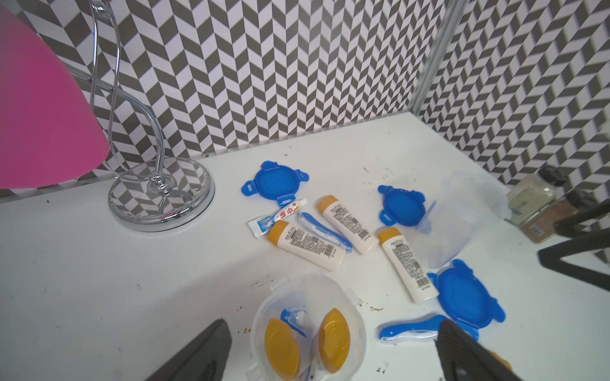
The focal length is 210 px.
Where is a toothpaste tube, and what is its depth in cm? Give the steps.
Pixel: (261, 224)
Edges: (251, 230), (301, 207)
Span in pixels = sqrt((301 - 251)^2 + (230 - 207)^2) = 55 px
True span: about 9.1 cm
Depth = focal length * true span / span in pixels = 210 * 9.1 / 55 = 34.7 cm
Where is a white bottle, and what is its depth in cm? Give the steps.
Pixel: (333, 210)
Edges: (322, 199), (371, 247)
Span in pixels = sqrt((371 - 322)^2 + (247 - 199)^2) = 69 px
True span: about 11.4 cm
Depth = focal length * true span / span in pixels = 210 * 11.4 / 69 = 34.7 cm
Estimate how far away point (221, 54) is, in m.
0.370
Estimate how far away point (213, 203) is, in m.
0.374
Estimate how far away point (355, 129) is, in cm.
58.9
